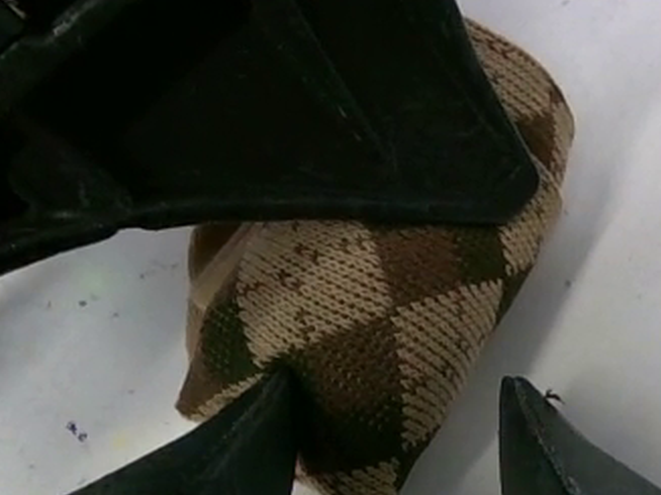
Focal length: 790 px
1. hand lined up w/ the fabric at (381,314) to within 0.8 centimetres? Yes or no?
no
